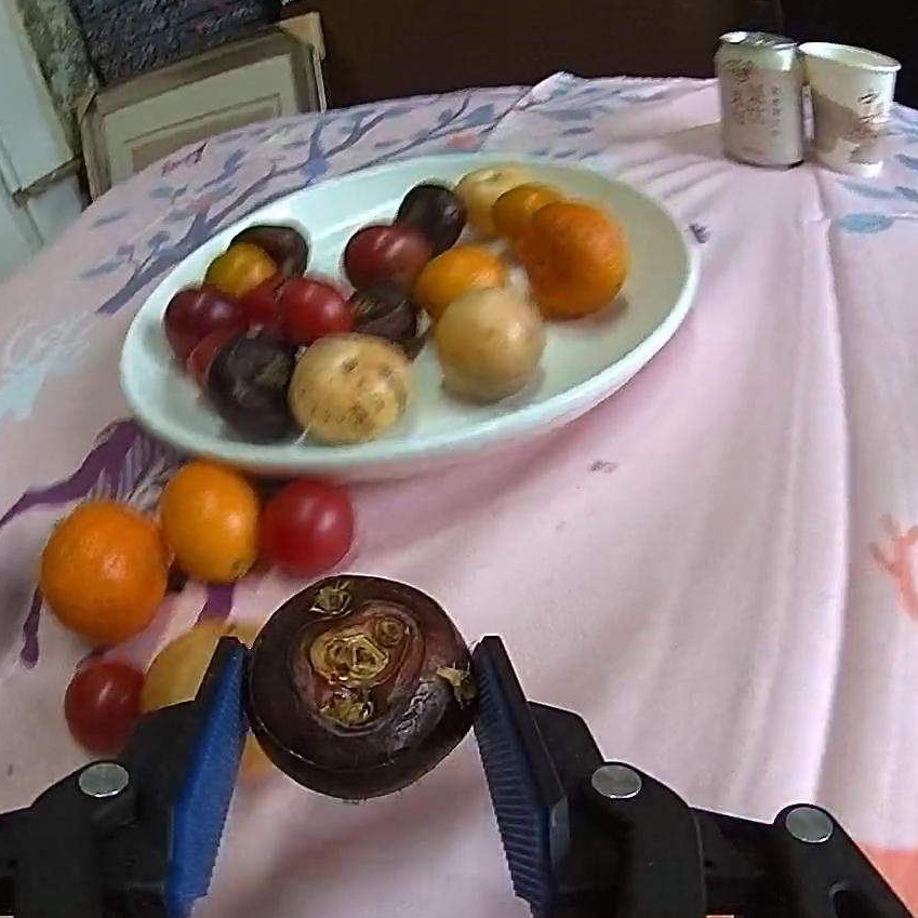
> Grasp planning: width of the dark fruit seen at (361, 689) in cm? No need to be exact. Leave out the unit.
4
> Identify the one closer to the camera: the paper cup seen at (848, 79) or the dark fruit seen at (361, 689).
dark fruit
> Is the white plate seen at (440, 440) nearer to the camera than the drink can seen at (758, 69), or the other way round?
white plate
